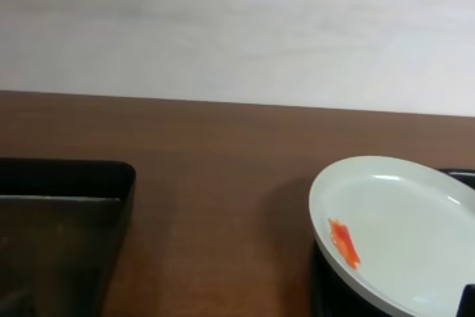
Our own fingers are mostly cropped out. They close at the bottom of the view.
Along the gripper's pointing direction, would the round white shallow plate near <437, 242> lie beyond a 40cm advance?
No.
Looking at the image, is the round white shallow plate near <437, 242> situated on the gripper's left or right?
Right.
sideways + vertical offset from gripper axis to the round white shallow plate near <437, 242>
Right by 15.7cm / down by 14.9cm.
